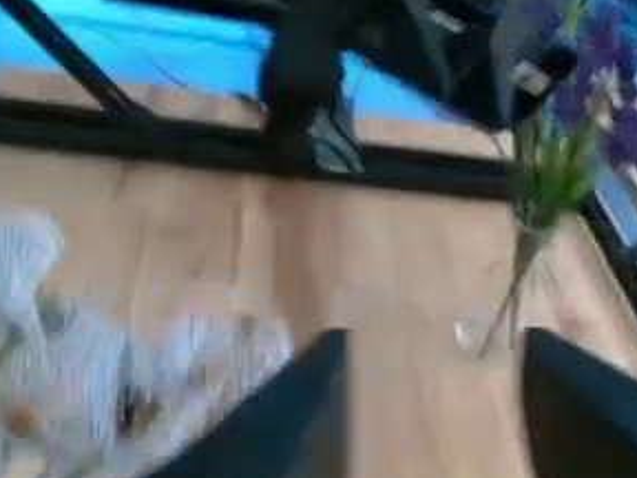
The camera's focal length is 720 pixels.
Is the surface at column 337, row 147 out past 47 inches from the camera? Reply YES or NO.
NO.
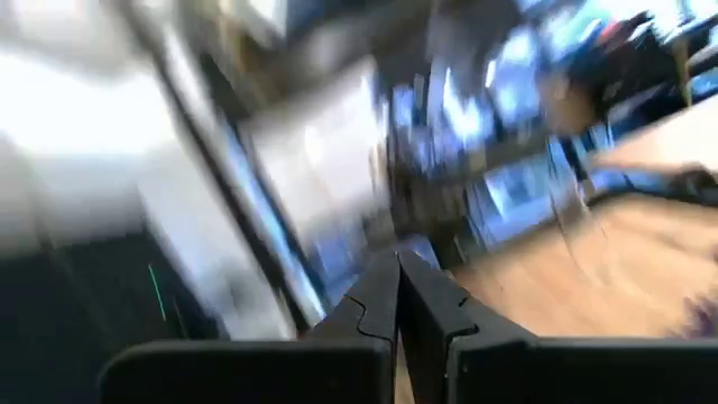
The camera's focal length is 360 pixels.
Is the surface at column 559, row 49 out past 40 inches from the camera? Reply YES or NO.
YES.
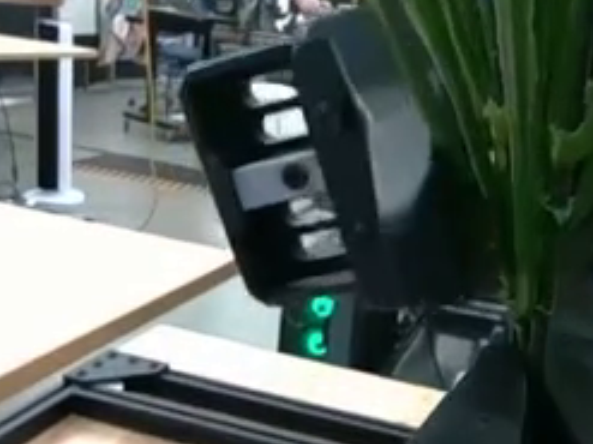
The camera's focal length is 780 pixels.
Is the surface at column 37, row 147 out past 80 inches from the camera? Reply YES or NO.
YES.
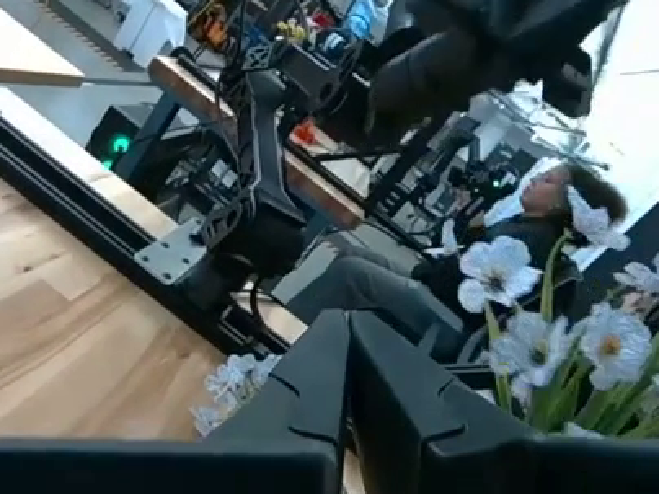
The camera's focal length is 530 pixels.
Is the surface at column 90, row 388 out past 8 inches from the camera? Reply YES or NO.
YES.
